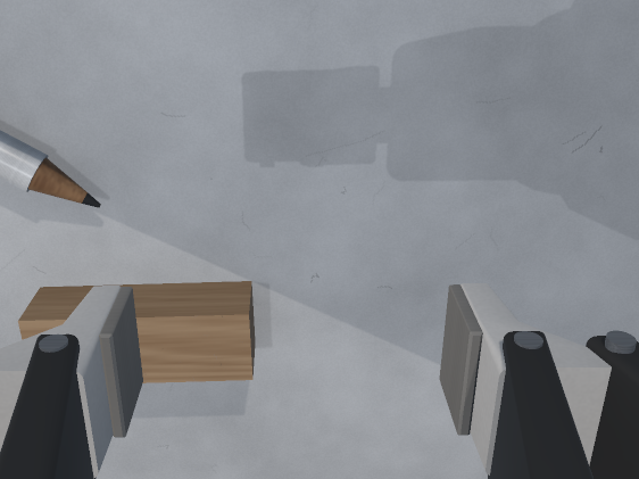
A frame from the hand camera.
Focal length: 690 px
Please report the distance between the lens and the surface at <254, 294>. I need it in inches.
About 11.7 inches from the camera.
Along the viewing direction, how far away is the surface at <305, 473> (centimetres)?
34.2 centimetres or so.
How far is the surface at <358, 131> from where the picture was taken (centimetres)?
Estimated at 26.9 centimetres.
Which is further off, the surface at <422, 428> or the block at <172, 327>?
The surface at <422, 428> is further.
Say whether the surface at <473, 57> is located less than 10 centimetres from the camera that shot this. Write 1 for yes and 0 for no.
0
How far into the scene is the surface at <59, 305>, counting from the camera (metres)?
Its depth is about 0.277 metres.
